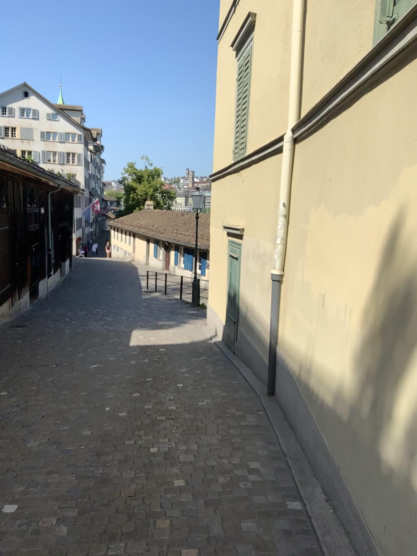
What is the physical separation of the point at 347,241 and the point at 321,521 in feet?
5.20

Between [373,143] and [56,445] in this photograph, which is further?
[56,445]

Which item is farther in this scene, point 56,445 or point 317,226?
point 56,445

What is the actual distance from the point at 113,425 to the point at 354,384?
260 centimetres

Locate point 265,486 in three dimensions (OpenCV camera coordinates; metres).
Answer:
(0.36, 1.38, 3.05)

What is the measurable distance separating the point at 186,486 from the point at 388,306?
73.8 inches

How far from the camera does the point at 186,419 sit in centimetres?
447

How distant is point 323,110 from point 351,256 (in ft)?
4.33

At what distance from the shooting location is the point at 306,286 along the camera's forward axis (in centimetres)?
378

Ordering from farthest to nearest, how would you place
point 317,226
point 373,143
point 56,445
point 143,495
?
point 56,445 → point 317,226 → point 143,495 → point 373,143

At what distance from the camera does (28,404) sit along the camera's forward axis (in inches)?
195

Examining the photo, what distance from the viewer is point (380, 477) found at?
203cm

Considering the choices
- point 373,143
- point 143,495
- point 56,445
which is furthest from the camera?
point 56,445

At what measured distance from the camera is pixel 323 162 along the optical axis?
11.1 feet

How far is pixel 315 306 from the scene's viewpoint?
11.4 feet

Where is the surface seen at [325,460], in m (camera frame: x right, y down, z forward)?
(0.73, 1.16, 2.94)

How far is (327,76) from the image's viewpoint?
3.50 m

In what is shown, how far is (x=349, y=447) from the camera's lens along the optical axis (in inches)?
97.6

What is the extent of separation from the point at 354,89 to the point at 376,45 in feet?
1.31

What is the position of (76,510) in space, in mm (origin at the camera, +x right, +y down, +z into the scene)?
(-801, 1406, 2799)

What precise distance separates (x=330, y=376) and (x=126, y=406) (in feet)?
8.70

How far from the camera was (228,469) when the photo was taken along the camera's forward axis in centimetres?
333
